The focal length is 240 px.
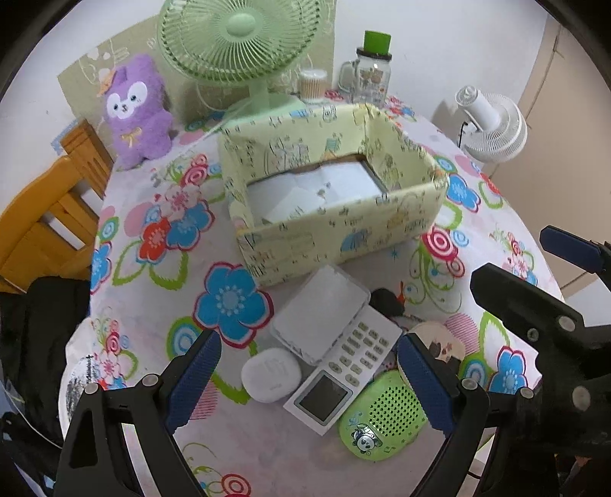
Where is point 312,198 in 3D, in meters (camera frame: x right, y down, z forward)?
(0.005, -0.074, 0.245)

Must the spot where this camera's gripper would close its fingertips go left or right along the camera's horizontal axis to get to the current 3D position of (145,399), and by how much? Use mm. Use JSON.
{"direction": "left", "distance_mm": 54}

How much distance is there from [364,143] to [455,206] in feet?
0.545

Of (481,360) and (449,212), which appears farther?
(449,212)

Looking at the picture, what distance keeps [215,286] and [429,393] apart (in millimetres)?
224

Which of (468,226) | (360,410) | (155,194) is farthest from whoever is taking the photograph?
(155,194)

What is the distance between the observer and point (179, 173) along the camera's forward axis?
0.326 m

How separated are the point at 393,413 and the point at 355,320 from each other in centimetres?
9.9

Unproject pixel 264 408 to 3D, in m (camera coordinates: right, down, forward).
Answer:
(-0.041, 0.132, 0.187)

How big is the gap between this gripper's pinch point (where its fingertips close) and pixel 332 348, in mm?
79

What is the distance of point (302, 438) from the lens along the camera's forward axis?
17.5 centimetres

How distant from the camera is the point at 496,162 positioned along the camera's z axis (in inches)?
21.03

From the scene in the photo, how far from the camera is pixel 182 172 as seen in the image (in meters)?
0.326

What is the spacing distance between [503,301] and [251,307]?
213mm

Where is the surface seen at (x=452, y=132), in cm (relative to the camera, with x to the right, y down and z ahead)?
(63.6, -59.0, 75.9)

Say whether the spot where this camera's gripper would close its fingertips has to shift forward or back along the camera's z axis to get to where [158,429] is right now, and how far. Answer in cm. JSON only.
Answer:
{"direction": "back", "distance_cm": 8.5}

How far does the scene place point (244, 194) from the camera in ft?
0.684

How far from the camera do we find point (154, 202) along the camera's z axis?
0.976 ft

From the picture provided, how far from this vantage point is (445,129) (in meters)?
0.727

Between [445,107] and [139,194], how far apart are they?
99.5cm

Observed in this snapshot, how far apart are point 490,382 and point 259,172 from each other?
0.387 metres

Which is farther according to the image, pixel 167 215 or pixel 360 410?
pixel 167 215

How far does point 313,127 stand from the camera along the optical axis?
0.809 feet

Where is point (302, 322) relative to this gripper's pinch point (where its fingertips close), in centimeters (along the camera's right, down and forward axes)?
(-0.4, 1.3, 6.6)

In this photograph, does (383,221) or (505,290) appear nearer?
(505,290)

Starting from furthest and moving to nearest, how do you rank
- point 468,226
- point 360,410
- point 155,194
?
point 155,194 → point 468,226 → point 360,410

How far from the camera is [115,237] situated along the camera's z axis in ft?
0.891
